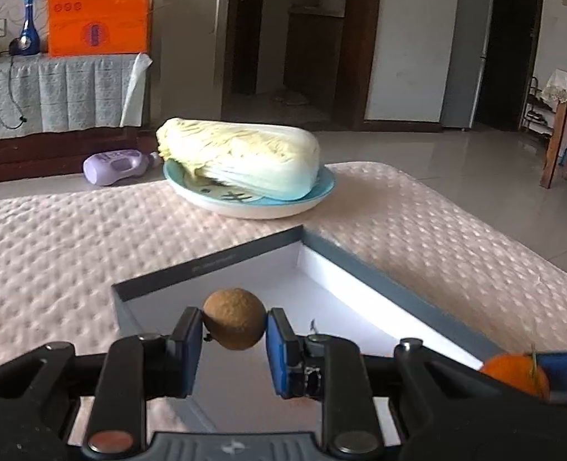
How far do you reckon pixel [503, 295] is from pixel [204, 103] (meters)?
2.009
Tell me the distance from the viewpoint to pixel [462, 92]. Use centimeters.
312.1
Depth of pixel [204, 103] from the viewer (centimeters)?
212.6
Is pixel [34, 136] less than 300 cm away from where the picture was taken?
Yes
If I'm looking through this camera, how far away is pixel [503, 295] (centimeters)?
37.1
